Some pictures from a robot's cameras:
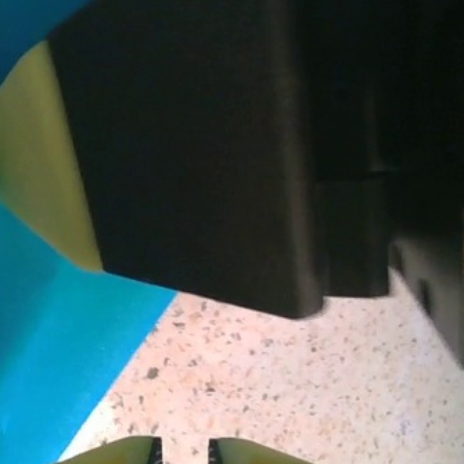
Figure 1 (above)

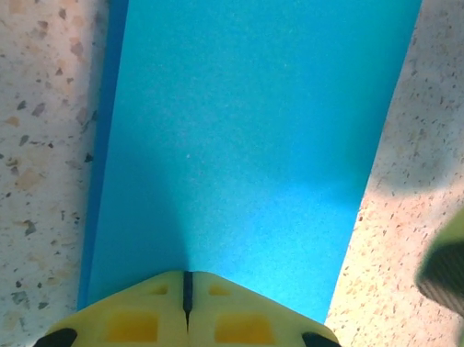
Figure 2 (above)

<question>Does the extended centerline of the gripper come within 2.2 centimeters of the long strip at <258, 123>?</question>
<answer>Nope.</answer>
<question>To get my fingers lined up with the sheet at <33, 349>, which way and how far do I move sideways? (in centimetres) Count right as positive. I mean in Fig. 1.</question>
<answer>-3.5</answer>
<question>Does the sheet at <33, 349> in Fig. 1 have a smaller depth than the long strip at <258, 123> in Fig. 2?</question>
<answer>Nope.</answer>
